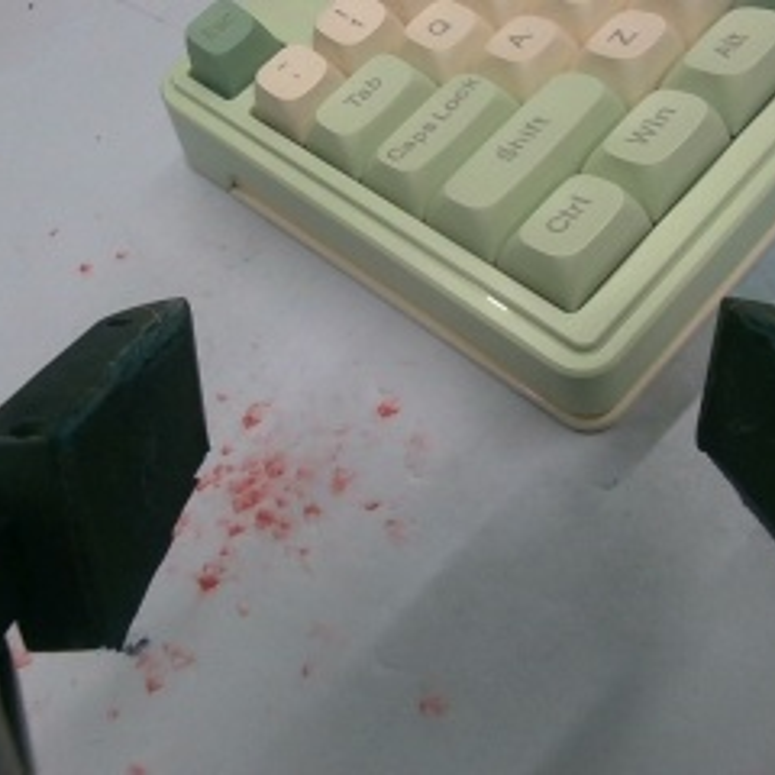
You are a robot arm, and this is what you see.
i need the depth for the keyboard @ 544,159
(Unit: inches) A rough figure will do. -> around 5 in
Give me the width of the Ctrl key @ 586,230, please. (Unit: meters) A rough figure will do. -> around 0.02 m
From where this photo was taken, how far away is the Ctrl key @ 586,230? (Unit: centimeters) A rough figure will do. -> around 12 cm
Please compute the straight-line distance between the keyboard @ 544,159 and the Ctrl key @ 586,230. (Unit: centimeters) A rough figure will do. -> around 2 cm
